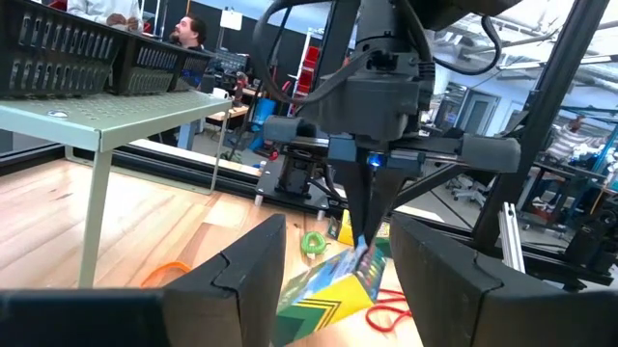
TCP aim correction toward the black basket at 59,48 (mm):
left by 163 and up by 64
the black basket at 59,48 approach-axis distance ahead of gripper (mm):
105
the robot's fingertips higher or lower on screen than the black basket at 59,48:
lower
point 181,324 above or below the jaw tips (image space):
below
